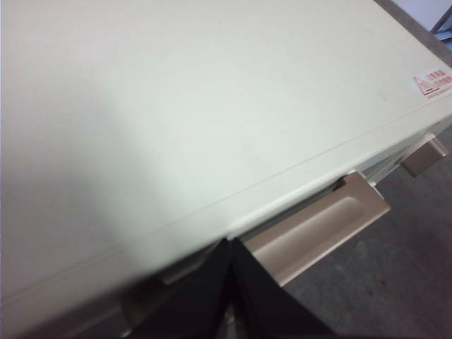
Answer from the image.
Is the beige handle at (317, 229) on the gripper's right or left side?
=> right
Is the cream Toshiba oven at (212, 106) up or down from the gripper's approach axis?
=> up
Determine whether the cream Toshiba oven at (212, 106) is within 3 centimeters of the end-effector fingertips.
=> nope
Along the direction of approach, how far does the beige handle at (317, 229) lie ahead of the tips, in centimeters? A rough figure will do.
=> 2
